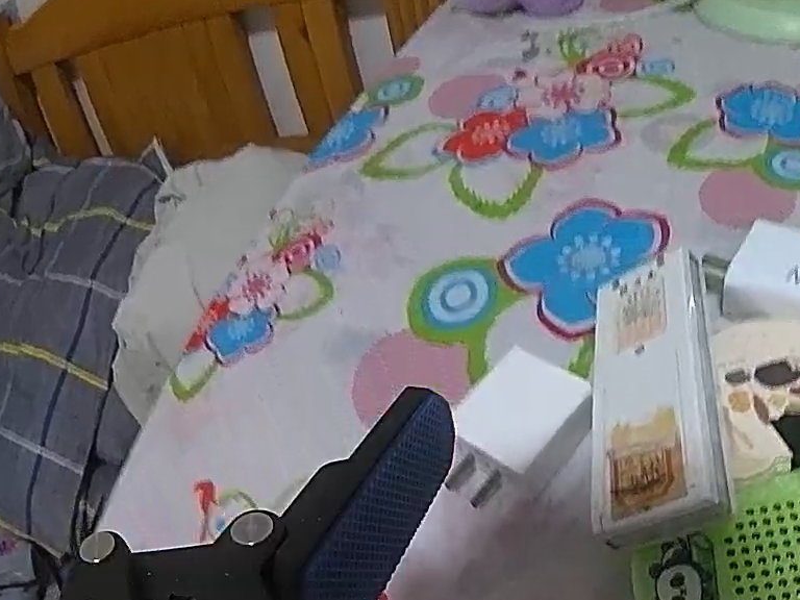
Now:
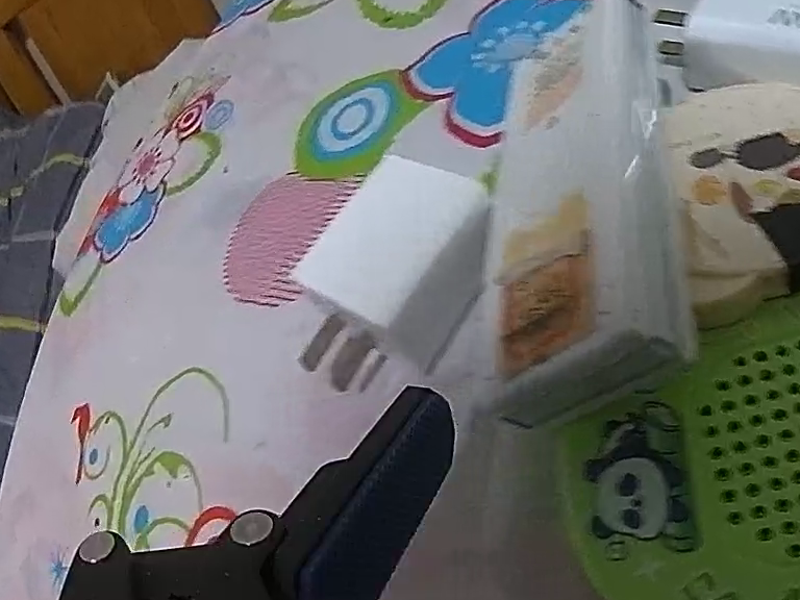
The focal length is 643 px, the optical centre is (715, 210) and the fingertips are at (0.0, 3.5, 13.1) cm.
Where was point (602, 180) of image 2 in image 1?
[685, 402]
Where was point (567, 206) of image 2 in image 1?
[661, 415]
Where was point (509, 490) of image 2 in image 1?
[596, 577]
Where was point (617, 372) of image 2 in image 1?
[688, 520]
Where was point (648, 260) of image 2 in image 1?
[712, 454]
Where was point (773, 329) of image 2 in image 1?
[773, 493]
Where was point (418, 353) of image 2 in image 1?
[534, 487]
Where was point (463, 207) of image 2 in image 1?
[575, 398]
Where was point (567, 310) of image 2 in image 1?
[663, 482]
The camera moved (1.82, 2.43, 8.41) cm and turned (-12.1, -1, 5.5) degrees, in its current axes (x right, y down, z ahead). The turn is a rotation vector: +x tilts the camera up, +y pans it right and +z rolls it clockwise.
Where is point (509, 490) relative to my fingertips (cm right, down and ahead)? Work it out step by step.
Same point in image 1: (596, 577)
Lens distortion: significant, but it mostly cancels in the depth
Corrected for the turn = (596, 577) rotated by (12.1, 1, -5.5) degrees = (644, 422)
Shift in x = 644 - 509 = 135 px
Pixels from centre = 644 - 715 = -71 px
Depth = (focal length * move right - pixels from centre * move ahead) / shift = (643 * 1.82 - (-71) * 8.41) / 135 = (1170.26 - (-597.11)) / 135 = 1767.37 / 135 = 13.1 cm
Right of the camera ~ -4.7 cm
Down from the camera ~ 6.4 cm
Offset = (right, down, depth) - fingertips = (-4.7, 6.4, 13.1) - (0.0, 3.5, 13.1) = (-4.7, 2.9, 0.0) cm
If I closed now, would that point be between the fingertips? no
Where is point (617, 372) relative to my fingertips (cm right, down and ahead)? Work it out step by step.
Same point in image 1: (688, 520)
Lens distortion: significant, but it mostly cancels in the depth
Corrected for the turn = (688, 520) rotated by (12.1, 1, -5.5) degrees = (722, 367)
Shift in x = 722 - 617 = 105 px
Pixels from centre = 722 - 715 = 7 px
Depth = (focal length * move right - pixels from centre * move ahead) / shift = (643 * 1.82 - 7 * 8.41) / 105 = (1170.26 - 58.87) / 105 = 1111.39 / 105 = 10.6 cm
Right of the camera ~ -1.7 cm
Down from the camera ~ 2.8 cm
Offset = (right, down, depth) - fingertips = (-1.7, 2.8, 10.6) - (0.0, 3.5, 13.1) = (-1.7, -0.7, -2.5) cm
If I closed now, would that point be between the fingertips? maybe
